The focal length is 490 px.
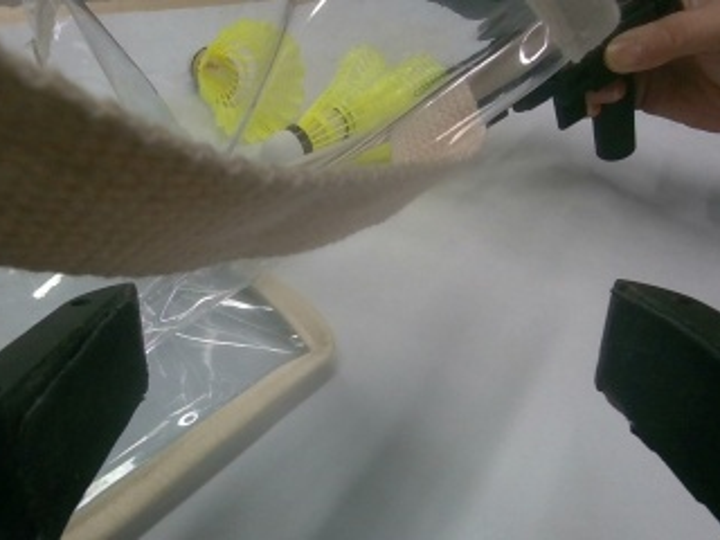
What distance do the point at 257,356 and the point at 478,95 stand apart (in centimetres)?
11.0

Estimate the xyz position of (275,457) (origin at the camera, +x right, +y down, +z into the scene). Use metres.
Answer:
(-0.026, 0.058, 0.150)

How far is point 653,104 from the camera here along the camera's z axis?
1.051ft

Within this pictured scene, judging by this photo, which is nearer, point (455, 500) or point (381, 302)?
point (455, 500)

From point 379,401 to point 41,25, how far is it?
248 millimetres

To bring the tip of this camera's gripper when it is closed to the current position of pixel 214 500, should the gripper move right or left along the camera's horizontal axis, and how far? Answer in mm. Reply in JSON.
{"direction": "left", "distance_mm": 42}

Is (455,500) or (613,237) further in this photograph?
(613,237)

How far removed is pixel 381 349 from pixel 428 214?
10.2cm

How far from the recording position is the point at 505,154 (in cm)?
34.4

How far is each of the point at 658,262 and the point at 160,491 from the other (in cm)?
28.2

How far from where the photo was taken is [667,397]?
78mm

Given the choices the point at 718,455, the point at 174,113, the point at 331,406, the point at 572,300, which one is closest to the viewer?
the point at 718,455

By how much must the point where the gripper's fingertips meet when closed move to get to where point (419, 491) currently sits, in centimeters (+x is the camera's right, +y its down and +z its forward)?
(1.8, 6.2, 4.0)

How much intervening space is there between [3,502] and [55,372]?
16 mm

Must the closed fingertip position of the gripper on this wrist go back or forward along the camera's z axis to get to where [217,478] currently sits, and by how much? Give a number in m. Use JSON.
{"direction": "forward", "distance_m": 0.026}

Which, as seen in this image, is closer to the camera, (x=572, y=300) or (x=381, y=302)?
(x=381, y=302)

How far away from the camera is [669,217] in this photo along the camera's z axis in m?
0.332

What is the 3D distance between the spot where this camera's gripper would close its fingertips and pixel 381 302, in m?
0.098

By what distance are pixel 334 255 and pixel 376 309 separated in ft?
0.116

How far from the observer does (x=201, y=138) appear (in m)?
0.276

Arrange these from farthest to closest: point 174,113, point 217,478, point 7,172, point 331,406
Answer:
point 174,113, point 331,406, point 217,478, point 7,172

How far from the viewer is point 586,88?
29.4 centimetres

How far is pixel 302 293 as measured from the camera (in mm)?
203

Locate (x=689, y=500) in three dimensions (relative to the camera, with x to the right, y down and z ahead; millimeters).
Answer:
(114, 80, 178)

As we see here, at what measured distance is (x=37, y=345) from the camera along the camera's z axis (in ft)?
0.215

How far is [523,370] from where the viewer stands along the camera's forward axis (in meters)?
0.202

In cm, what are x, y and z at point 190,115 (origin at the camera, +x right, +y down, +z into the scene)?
(-10.4, -9.5, 29.2)
